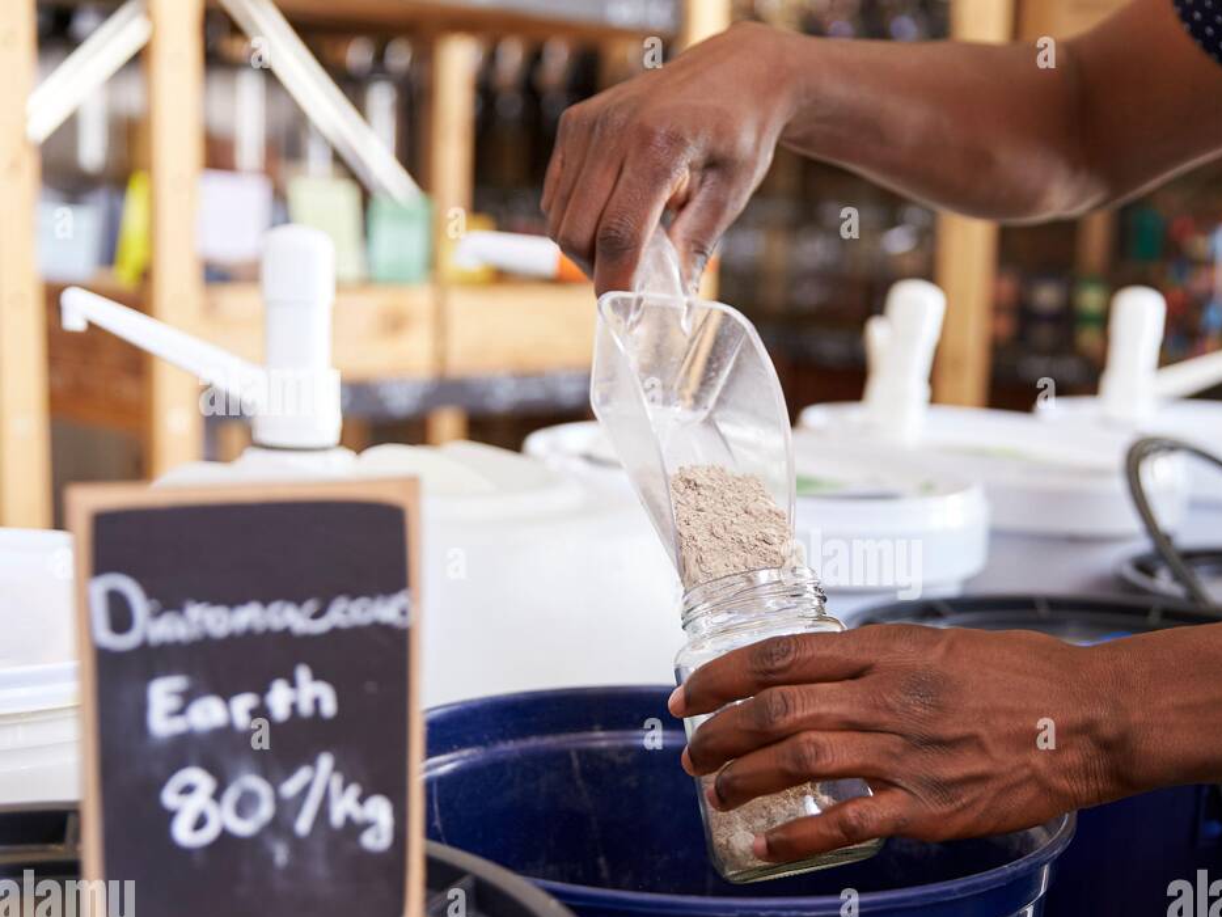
* **depth to the glass jar located at x=732, y=630 (feet):** 4.0
* **depth to the spot at x=494, y=908 (feet):** 3.5
* **depth to the plastic scoop located at x=686, y=391 (feet):** 4.4
* **depth to the white bucket lid located at x=1020, y=465 (feet):** 7.2
